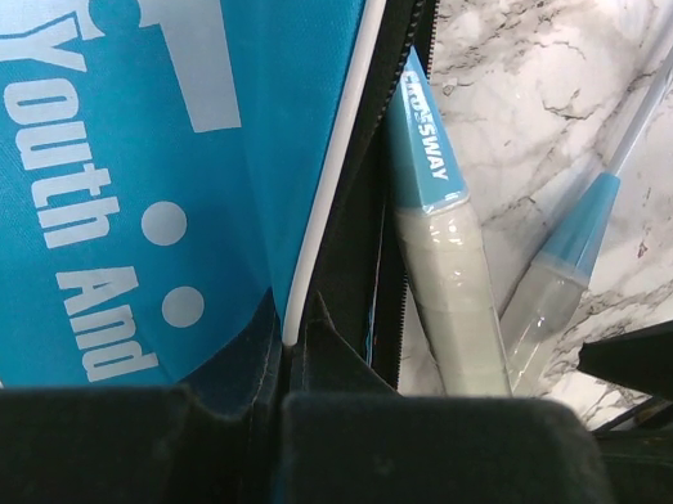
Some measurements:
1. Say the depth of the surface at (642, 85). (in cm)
Around 23.1 cm.
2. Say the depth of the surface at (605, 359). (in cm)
Around 19.8 cm.
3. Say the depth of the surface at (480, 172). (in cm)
Around 20.7 cm.
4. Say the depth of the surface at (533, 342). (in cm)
Around 22.2 cm.
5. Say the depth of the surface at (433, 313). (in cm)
Around 16.5 cm.
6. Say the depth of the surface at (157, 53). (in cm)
Around 13.0 cm.
